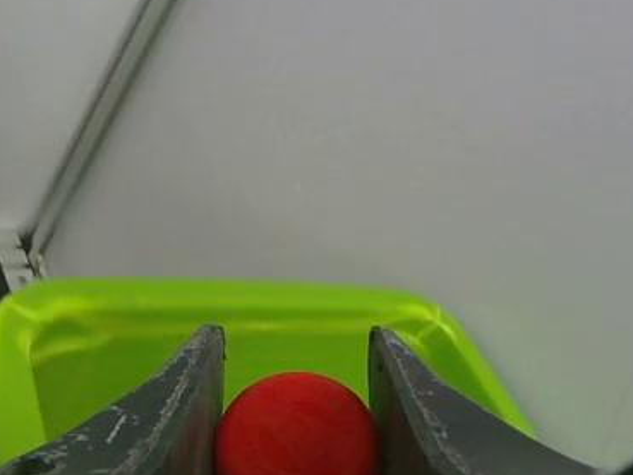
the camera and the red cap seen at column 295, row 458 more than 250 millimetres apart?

No

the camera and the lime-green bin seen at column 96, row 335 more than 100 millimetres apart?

Yes

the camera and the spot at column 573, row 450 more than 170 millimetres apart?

Yes

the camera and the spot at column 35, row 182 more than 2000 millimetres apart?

No

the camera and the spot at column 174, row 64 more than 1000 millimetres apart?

No

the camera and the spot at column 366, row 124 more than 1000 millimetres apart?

No

